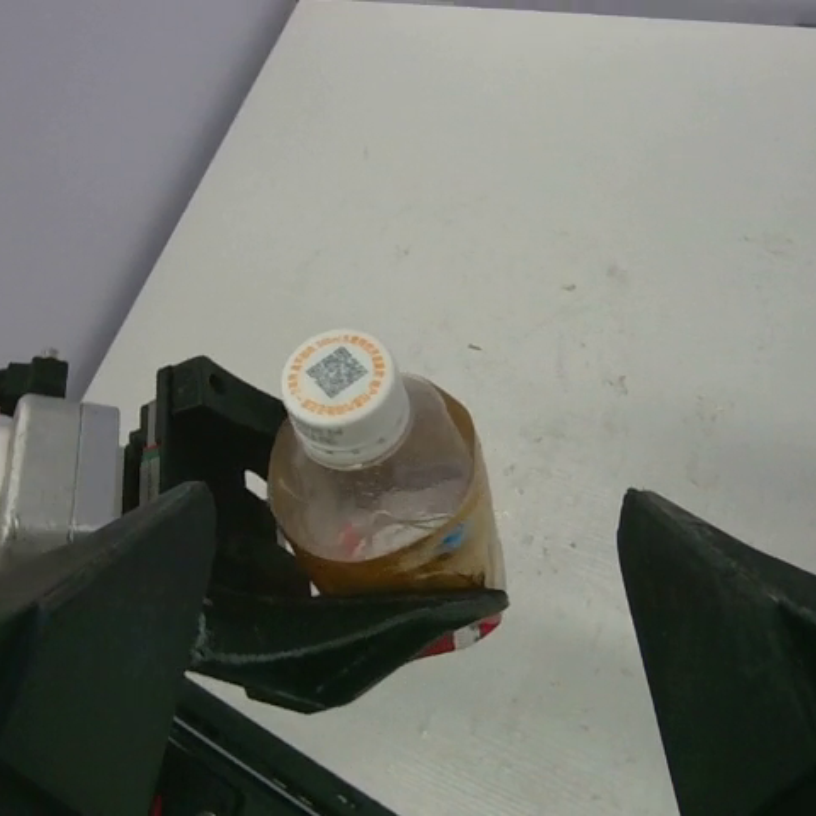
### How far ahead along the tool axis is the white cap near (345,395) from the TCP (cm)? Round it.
roughly 3cm

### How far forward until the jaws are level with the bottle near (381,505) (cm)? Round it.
roughly 3cm

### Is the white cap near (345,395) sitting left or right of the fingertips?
left

